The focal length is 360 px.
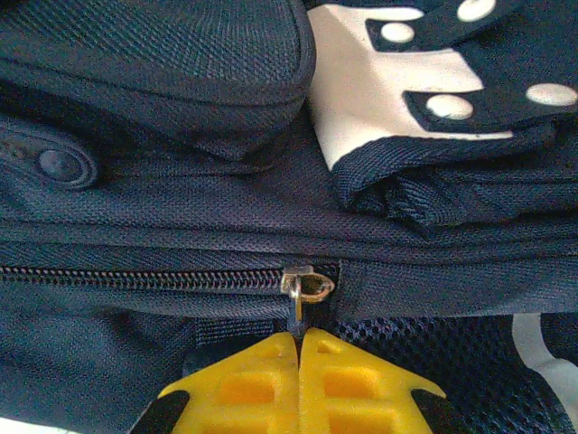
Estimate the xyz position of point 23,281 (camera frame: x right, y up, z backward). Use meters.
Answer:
(-0.069, -0.016, -0.092)

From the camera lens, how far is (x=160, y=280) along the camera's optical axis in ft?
0.308

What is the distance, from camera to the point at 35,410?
0.387 feet

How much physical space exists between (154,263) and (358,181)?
5.8 cm

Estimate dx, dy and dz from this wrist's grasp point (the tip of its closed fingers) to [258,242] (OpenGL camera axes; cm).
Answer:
(-1.0, 2.9, 0.1)

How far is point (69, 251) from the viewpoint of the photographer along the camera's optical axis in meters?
0.093

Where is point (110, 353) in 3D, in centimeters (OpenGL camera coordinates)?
(-5.7, -4.3, -11.4)

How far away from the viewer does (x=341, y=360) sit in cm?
7.3

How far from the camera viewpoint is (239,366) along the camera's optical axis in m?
0.072

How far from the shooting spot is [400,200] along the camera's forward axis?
9.6cm

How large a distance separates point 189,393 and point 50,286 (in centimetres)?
5.6

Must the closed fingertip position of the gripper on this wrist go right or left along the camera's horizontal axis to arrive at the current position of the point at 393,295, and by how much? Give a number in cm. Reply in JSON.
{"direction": "right", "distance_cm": 2.8}

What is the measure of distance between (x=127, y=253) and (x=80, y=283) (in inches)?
0.57

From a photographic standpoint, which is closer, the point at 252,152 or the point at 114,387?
the point at 252,152

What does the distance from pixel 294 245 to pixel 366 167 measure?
0.090ft

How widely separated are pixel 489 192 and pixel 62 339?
0.444 ft

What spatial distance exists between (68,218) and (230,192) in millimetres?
41

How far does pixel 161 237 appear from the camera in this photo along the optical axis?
9.0cm

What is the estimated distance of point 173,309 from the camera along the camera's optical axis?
0.098 m

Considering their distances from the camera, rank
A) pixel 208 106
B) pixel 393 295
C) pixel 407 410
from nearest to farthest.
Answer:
pixel 407 410 < pixel 208 106 < pixel 393 295

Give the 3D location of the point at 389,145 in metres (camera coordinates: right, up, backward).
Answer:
(0.027, 0.020, -0.094)

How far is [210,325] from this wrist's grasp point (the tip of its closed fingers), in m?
0.037

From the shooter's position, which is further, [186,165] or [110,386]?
[110,386]

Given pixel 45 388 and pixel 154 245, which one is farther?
pixel 45 388

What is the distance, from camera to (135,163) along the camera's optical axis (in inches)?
3.59

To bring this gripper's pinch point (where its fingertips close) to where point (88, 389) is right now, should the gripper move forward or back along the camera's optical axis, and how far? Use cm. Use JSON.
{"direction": "forward", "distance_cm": 2.5}

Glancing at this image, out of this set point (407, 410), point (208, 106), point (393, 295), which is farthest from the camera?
point (393, 295)
